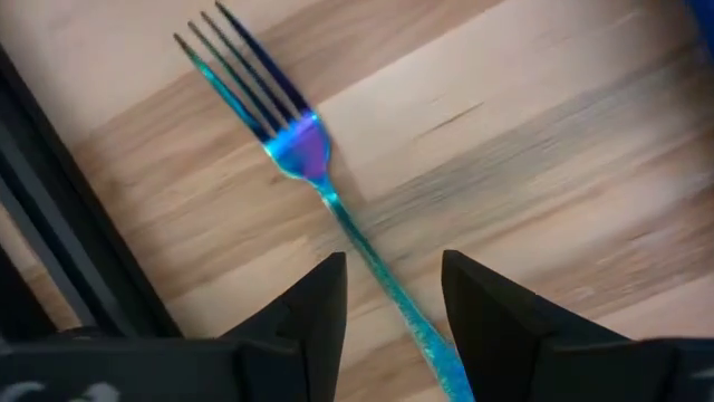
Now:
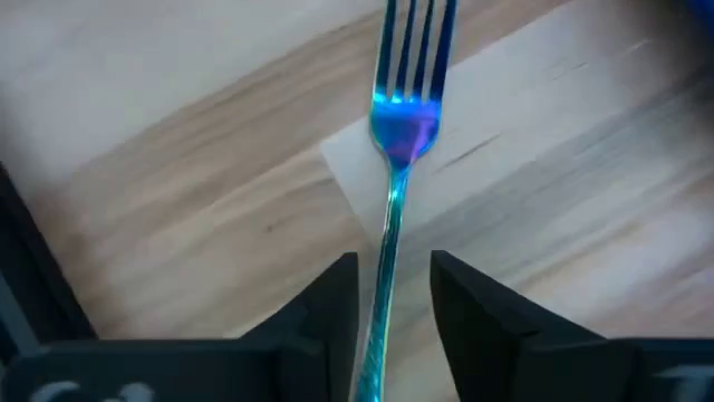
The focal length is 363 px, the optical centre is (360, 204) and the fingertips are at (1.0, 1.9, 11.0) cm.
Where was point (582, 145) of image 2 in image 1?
[561, 114]
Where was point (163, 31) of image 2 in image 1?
out of view
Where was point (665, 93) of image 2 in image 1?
[647, 67]
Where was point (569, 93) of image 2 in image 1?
[553, 65]
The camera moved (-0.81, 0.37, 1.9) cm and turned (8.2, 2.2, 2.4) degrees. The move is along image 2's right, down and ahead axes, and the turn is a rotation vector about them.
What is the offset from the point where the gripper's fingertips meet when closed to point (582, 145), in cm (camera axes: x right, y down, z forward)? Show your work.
Match in image 1: (561, 114)
Lens distortion: small
With the camera's turn undone = (561, 114) rotated by (-8.2, -2.2, -2.4) degrees = (536, 161)
Shift in x = 536 - 582 = -46 px
Pixels from centre = 536 - 360 = 176 px
Depth = (focal length · move right - pixels from centre · move ahead) / shift = (363 · (-0.81) - 176 · 1.9) / (-46) = (-294.03 - 334.4) / (-46) = -628.43 / (-46) = 13.7 cm
Right of the camera = (x - centre x) · depth / focal length = (582 - 360) · 13.7 / 363 = 8.4 cm
Down from the camera = (y - centre y) · depth / focal length = (145 - 204) · 13.7 / 363 = -2.2 cm
Offset = (right, down, depth) - fingertips = (8.4, -2.2, 13.7) - (1.0, 1.9, 11.0) = (7.4, -4.1, 2.7) cm
Between the fingers? no
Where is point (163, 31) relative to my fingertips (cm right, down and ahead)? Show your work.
Match in image 1: out of view, so can't triangulate
Depth by eye ≈ 13.6 cm
Right of the camera ≈ -7.5 cm
Down from the camera ≈ -6.6 cm
Offset = (right, down, depth) - fingertips = (-7.5, -6.6, 13.6) - (1.0, 1.9, 11.0) = (-8.5, -8.5, 2.6) cm
Between the fingers? no
